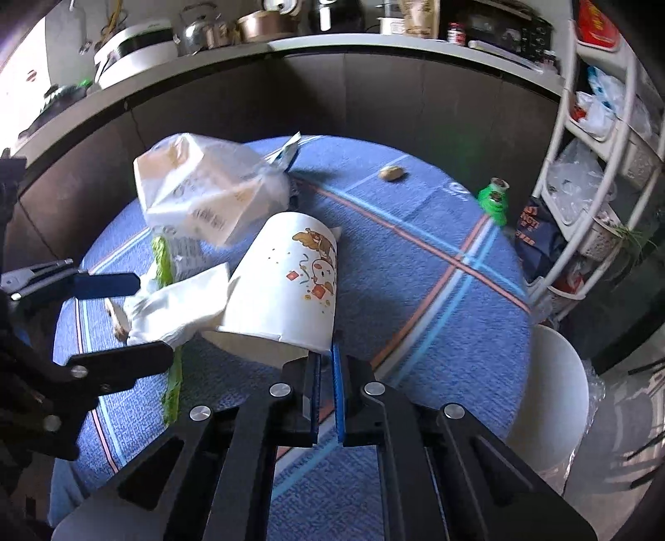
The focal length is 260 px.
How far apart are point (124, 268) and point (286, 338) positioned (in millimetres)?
258

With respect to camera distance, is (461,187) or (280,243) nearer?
(280,243)

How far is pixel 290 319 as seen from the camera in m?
0.112

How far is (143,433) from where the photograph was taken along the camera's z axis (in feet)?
0.410

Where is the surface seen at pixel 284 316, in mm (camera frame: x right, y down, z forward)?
(-18, 16, 112)

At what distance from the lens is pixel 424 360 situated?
0.156m

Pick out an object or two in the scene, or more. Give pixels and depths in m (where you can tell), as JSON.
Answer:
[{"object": "white bin", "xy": [548, 399]}, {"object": "nut", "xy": [392, 172], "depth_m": 0.287}, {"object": "white bag", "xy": [208, 184], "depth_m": 0.166}]

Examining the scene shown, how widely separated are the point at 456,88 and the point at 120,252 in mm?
1078

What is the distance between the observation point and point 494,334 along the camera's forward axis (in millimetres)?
159

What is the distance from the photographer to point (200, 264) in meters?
0.199

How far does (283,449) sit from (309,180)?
0.942 feet

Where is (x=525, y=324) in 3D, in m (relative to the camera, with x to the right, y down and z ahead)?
(0.164, 0.037, 0.159)

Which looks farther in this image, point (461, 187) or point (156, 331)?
point (461, 187)

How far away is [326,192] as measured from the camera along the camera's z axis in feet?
0.931

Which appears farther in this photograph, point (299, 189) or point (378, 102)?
point (378, 102)

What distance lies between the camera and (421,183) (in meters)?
0.287

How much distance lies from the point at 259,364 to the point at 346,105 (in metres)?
1.040

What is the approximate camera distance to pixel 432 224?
237 mm
